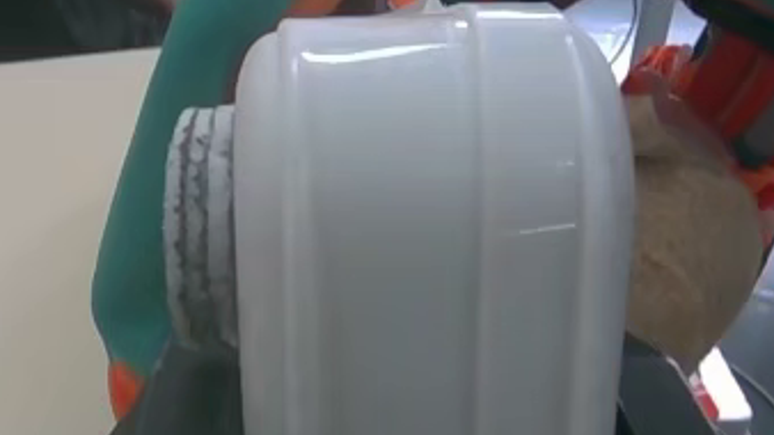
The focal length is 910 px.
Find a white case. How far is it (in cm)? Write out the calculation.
Pixel: (436, 161)
Edges: (246, 410), (612, 410)
Span in the image = 612 - 246 = 366 px
Actual span ~ 2.5 cm
Depth = focal length * actual span / span in the image = 910 * 2.5 / 366 = 6.2 cm
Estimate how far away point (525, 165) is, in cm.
6.0
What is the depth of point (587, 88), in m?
0.063
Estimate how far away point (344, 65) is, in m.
0.064
